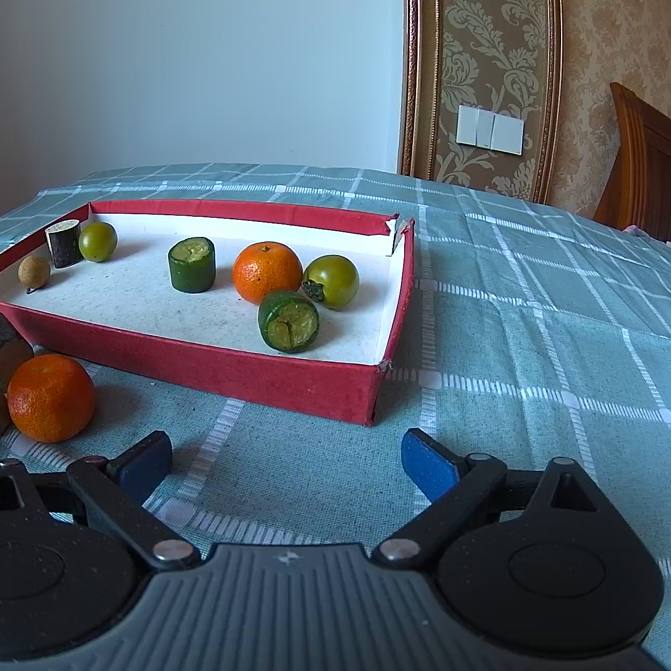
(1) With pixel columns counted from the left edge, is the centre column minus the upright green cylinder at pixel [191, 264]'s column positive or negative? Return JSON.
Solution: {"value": "positive"}
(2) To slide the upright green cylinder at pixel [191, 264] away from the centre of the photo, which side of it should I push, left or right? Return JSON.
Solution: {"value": "right"}
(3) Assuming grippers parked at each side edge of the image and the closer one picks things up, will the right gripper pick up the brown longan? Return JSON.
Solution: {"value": "no"}
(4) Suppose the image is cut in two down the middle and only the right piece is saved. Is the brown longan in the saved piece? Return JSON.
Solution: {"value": "no"}
